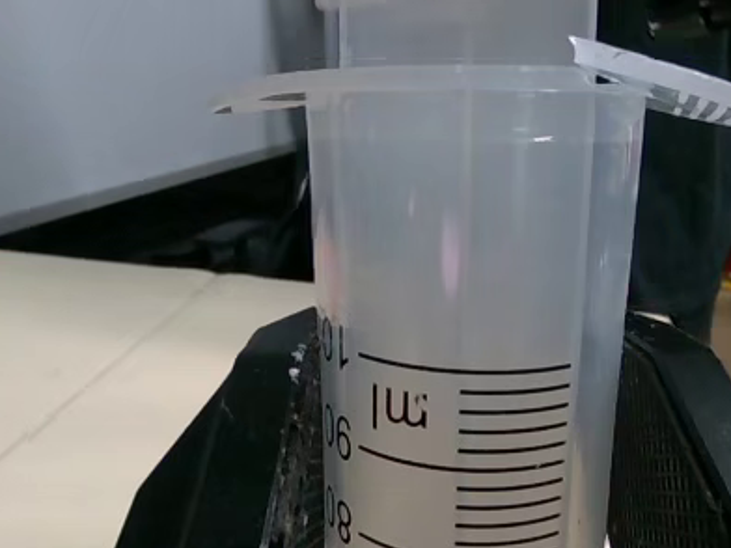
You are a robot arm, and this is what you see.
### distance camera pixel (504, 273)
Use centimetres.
7.4 centimetres from the camera.

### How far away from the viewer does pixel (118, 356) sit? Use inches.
Roughly 20.2 inches from the viewpoint.

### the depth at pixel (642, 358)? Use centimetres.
It's 8.2 centimetres away.

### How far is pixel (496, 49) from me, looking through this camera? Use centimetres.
I'd estimate 7.5 centimetres.

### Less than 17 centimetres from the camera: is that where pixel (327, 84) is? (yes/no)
yes

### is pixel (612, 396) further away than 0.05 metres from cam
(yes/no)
yes

